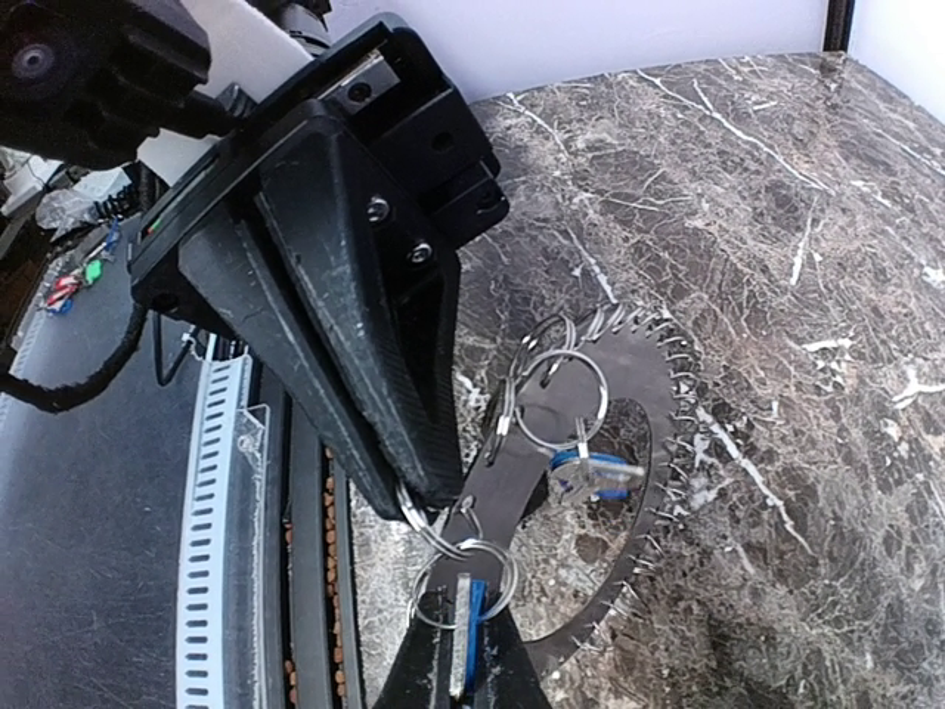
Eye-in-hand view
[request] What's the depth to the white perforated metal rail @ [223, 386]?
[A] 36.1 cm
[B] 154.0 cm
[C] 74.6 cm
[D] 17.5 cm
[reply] A
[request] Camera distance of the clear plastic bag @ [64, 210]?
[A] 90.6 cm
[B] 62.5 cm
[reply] B
